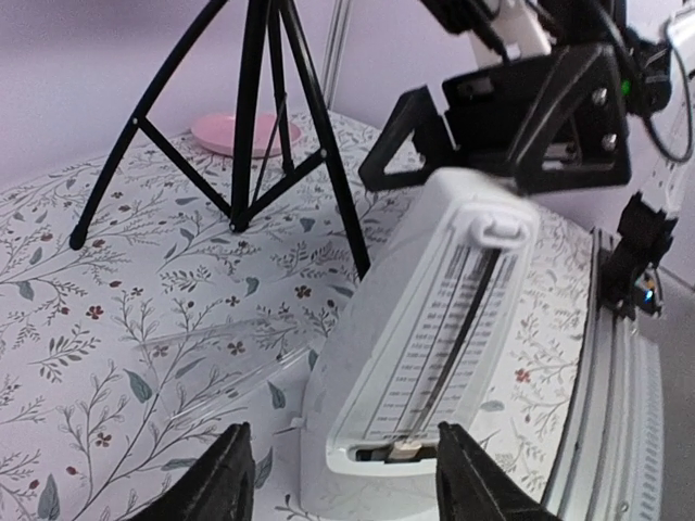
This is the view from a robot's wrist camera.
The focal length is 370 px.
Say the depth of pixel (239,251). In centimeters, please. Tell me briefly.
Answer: 38.2 centimeters.
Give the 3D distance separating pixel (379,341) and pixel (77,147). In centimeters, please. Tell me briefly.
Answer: I get 59.7 centimeters.
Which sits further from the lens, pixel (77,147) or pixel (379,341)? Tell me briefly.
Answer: Probably pixel (77,147).
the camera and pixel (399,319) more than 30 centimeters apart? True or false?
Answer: false
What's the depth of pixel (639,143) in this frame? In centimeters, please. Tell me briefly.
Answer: Its depth is about 54.5 centimeters.
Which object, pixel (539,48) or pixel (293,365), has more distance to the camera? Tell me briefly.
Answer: That would be pixel (293,365).
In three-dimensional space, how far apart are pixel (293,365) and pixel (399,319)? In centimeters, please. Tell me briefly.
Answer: Roughly 17.3 centimeters.
